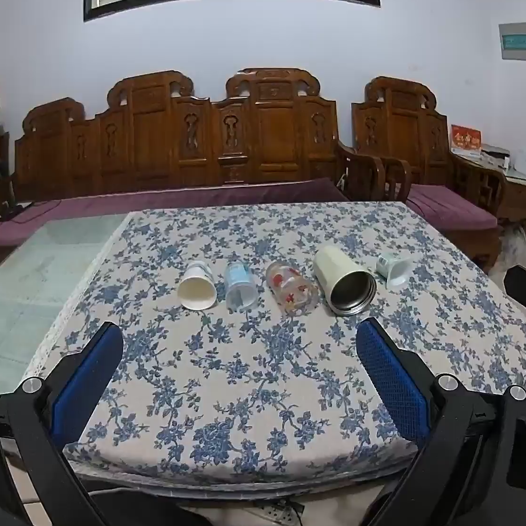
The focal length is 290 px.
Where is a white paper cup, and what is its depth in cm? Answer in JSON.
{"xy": [197, 286], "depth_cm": 50.6}
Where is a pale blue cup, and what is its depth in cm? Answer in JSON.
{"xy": [241, 286], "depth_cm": 49.4}
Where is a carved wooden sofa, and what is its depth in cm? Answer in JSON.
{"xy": [193, 141], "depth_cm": 152.8}
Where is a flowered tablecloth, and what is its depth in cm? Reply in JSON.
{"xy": [241, 392], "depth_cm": 36.0}
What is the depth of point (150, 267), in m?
0.66
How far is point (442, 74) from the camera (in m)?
1.34
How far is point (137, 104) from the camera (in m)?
1.47
